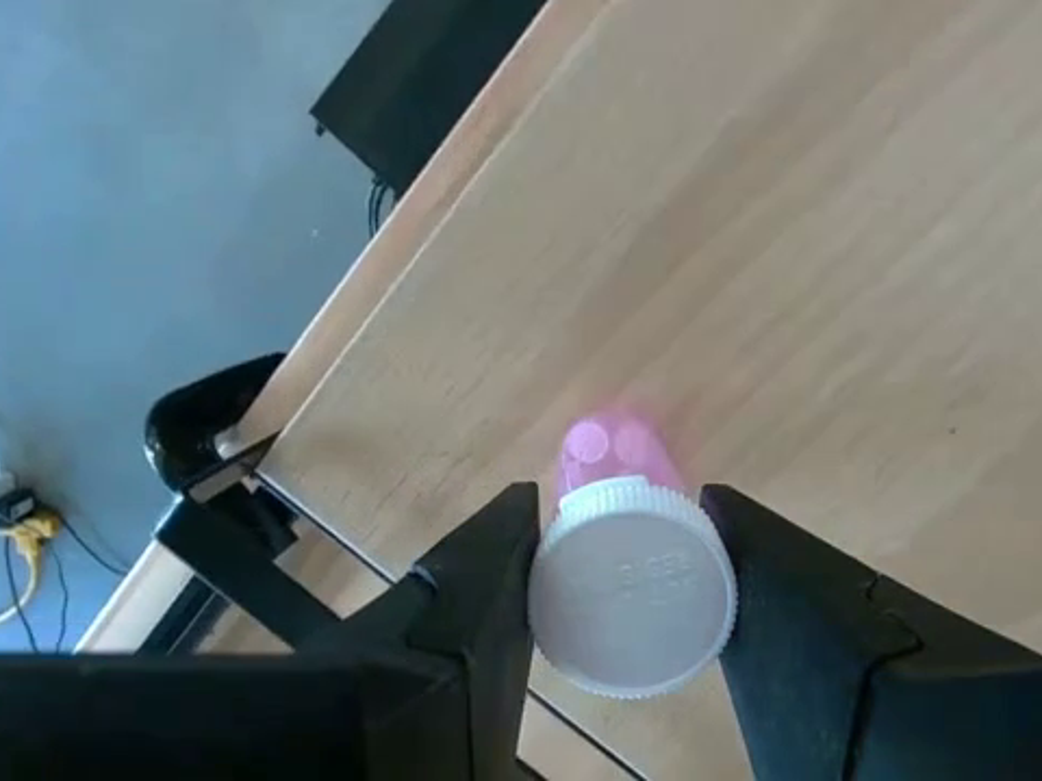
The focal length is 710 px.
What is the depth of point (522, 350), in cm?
14.4
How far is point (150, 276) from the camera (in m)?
1.19
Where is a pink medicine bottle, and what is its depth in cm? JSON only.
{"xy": [621, 562], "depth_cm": 8.7}
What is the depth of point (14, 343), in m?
1.25
